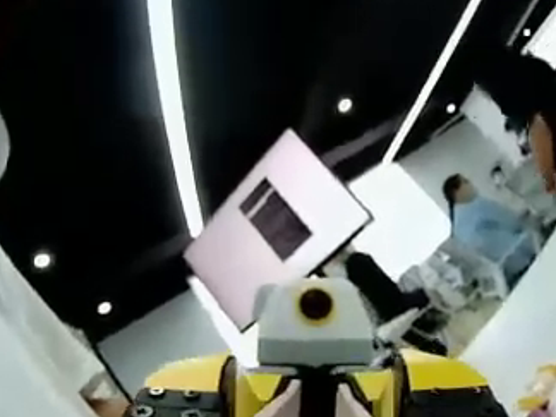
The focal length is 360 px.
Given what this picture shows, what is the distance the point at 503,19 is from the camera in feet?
13.827

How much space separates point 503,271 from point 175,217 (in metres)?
3.067

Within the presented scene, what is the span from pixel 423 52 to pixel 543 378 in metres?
4.115

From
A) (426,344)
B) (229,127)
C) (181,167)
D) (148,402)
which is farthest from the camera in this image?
(229,127)

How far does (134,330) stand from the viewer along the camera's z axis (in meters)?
4.447

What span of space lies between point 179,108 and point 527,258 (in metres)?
2.298

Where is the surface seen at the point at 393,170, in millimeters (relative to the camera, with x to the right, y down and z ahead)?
(1952, -631, 5903)

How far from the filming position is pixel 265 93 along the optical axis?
294.2 centimetres

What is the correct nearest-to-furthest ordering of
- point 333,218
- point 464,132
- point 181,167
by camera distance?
point 333,218, point 181,167, point 464,132

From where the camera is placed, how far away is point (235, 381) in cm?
9.7

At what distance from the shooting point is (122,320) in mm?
4593

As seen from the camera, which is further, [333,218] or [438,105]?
[438,105]

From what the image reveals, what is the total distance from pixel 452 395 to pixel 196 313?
16.049ft

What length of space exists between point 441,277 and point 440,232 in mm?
1220

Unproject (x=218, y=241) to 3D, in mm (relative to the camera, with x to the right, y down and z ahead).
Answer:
(-194, 107, 1174)

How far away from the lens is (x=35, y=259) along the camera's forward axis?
2.399 meters

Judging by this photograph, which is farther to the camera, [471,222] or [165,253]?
[165,253]

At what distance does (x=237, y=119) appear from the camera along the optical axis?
3.032 metres

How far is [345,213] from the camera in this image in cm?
95.7

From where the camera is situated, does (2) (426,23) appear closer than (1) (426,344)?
No

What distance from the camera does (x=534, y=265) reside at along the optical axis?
865 millimetres

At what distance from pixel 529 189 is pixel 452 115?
3.907 metres

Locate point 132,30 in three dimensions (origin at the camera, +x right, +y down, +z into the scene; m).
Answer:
(-0.902, -1.051, 1.879)
